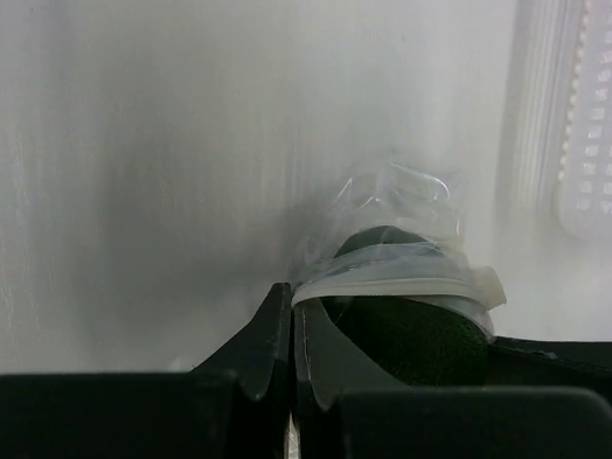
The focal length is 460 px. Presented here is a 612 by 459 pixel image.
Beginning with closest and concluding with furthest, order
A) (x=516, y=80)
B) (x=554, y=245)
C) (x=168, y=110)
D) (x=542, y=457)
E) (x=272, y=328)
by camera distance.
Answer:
(x=542, y=457) < (x=272, y=328) < (x=168, y=110) < (x=516, y=80) < (x=554, y=245)

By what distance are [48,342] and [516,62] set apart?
0.805 ft

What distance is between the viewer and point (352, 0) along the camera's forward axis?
16.0 centimetres

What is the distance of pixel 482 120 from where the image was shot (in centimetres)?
22.7

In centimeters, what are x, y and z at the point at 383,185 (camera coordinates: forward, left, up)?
(18.6, -3.1, 1.8)

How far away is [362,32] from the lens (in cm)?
16.6

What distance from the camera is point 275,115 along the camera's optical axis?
0.481 ft

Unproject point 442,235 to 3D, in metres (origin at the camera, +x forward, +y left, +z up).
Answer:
(0.219, -0.064, -0.003)

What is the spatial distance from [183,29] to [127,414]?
0.12 metres

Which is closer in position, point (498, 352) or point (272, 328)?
point (272, 328)

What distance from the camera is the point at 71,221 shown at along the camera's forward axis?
11.1 centimetres

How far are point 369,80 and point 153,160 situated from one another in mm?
90

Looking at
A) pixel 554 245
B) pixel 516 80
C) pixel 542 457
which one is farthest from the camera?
pixel 554 245

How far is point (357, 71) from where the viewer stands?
0.17m

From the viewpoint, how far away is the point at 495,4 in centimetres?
21.9

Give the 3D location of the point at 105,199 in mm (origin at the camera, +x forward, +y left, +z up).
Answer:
(116, 52, 8)

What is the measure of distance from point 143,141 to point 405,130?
4.36 inches

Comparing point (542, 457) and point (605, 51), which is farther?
point (605, 51)

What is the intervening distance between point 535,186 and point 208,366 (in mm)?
252

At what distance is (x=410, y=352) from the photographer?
0.13 m

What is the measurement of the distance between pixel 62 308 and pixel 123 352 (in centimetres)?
2.1

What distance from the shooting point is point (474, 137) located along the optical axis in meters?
0.23

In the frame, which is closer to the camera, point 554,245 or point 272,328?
point 272,328
